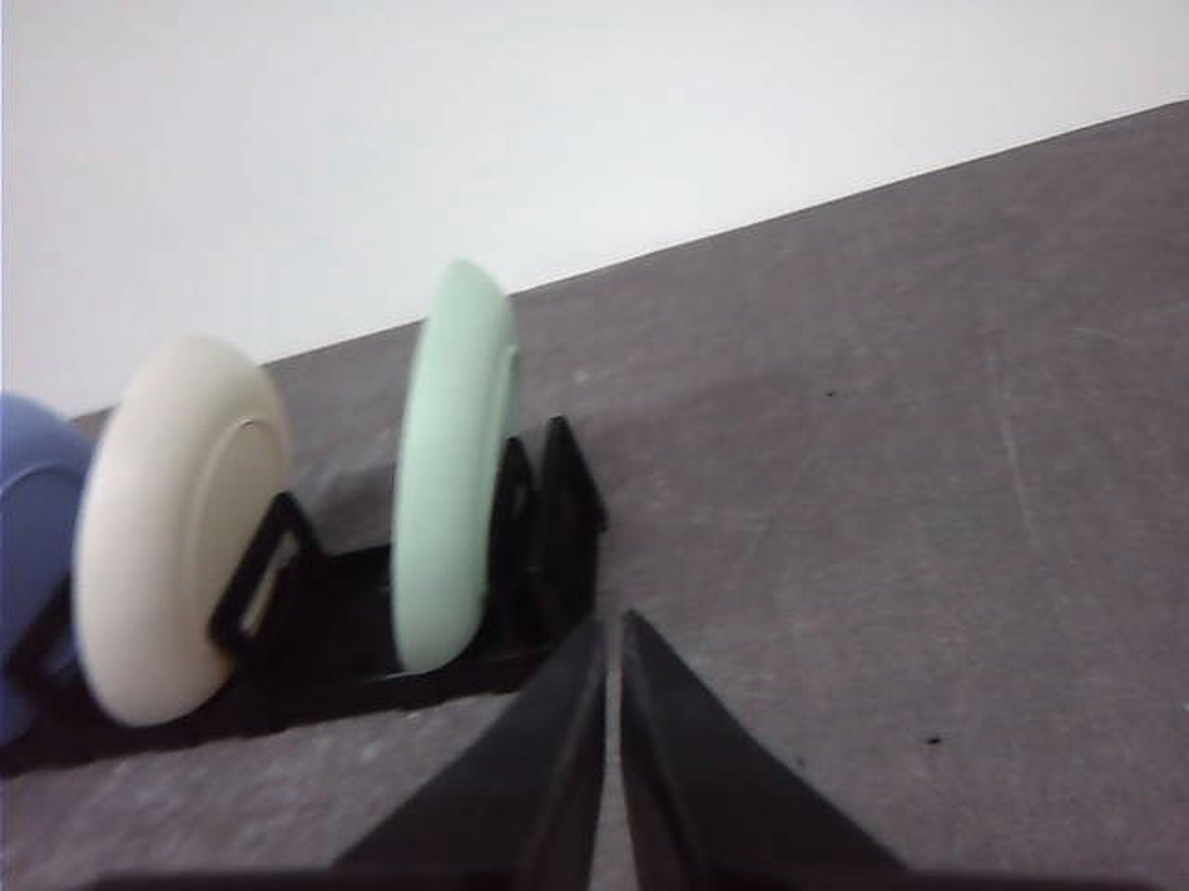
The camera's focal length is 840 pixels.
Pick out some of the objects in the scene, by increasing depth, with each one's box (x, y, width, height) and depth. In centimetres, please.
- light green plate: [392, 262, 126, 410], 32.0 cm
- cream white plate: [72, 336, 220, 390], 37.5 cm
- blue plate: [0, 394, 91, 350], 46.6 cm

